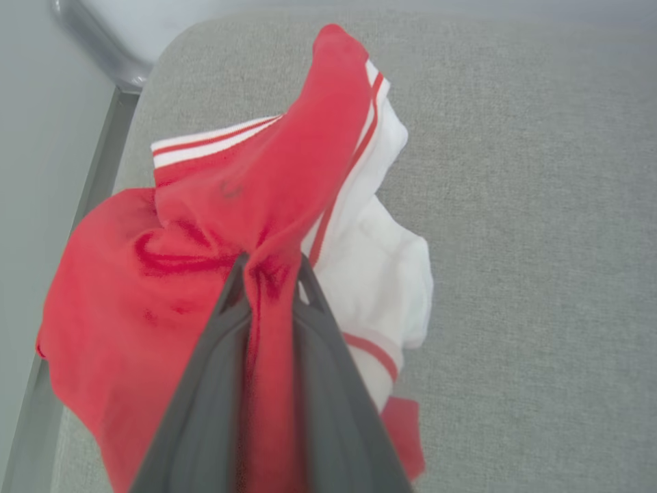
I'd like to know the distance between the point at [555, 212] and the point at [564, 229]. (Unit: cm) Digits only.
1.1
What's the 3D distance the point at [354, 20] to the point at [563, 157]? (Unit: cm) Digits only.
18.7
Tell me if the point at [555, 212] is farther away than the point at [354, 20].
nope
What's the range from the camera to the point at [563, 157]? (Unit: cm) Digits only.
23.4
How far from the camera would you say the point at [414, 169] is? (Unit: cm) Digits only.
23.1
What distance separates the point at [475, 283] from the camera? (Unit: cm) Digits only.
21.5
